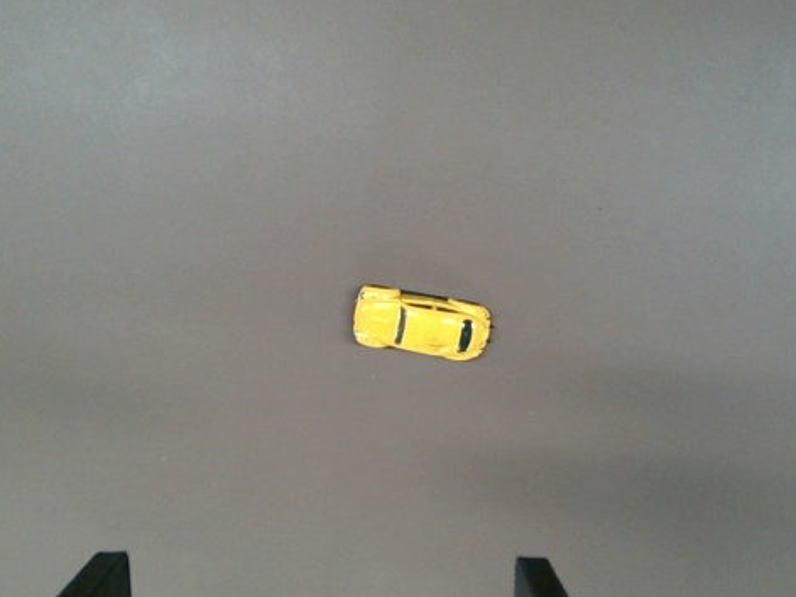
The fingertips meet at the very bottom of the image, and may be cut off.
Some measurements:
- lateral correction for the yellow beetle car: right
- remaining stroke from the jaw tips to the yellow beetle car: 34 centimeters
